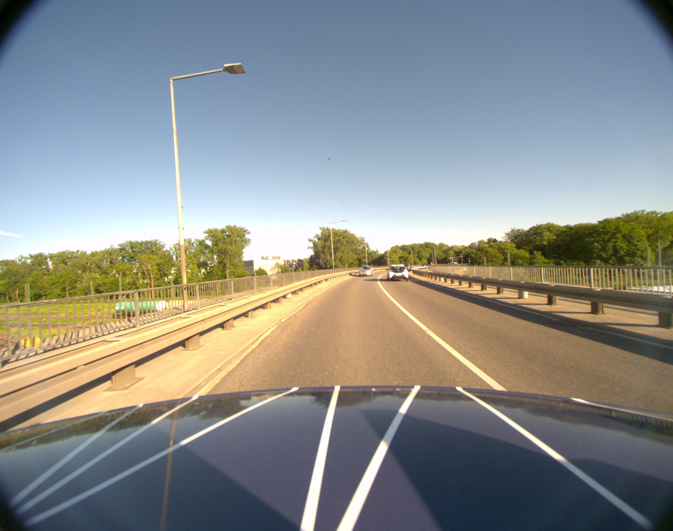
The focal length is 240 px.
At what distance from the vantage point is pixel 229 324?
16.7ft

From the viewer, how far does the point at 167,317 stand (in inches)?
311

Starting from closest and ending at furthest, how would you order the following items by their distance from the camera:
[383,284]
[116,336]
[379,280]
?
1. [116,336]
2. [383,284]
3. [379,280]

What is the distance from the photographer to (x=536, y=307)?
760 centimetres

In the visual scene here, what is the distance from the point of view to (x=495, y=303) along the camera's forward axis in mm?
8763

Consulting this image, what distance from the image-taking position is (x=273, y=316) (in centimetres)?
774

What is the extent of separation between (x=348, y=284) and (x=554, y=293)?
12920mm

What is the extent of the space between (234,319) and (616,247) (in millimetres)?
122117

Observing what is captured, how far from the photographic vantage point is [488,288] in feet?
40.4

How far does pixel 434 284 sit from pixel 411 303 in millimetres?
8234

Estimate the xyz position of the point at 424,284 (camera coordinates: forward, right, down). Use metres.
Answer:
(17.40, 6.40, 1.18)

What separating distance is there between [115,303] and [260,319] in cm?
342

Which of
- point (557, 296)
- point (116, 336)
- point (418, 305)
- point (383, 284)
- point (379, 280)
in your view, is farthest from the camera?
point (379, 280)

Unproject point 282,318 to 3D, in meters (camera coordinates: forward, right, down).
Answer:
(7.48, -1.75, 1.58)

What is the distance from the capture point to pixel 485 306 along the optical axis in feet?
28.2

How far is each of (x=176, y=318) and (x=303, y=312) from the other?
420 centimetres

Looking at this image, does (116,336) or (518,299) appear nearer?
(116,336)

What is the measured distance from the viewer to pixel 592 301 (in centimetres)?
582

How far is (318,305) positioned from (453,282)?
976 centimetres

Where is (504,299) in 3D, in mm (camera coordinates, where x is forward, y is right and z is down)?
(9239, 6535, 1217)

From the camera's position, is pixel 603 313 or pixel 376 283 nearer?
pixel 603 313

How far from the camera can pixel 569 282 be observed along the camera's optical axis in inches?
386

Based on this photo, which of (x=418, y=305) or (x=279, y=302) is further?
(x=279, y=302)
